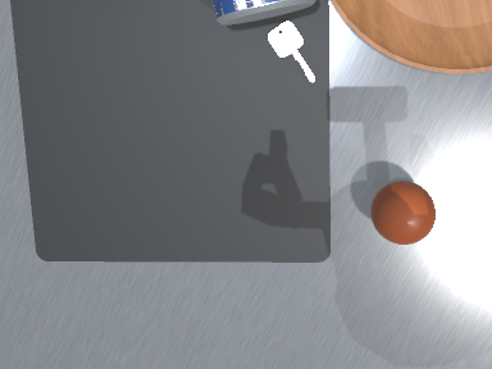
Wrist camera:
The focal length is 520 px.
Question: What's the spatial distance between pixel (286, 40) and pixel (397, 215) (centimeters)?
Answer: 18 cm.

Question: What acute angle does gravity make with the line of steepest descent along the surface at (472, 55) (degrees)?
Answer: 65 degrees.

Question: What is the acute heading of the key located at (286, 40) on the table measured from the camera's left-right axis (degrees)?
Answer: 55 degrees.

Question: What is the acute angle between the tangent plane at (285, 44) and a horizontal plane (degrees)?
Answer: 0 degrees.

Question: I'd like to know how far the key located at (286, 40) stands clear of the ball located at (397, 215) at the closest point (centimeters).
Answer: 11 cm.

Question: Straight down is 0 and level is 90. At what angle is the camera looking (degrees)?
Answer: 16 degrees.

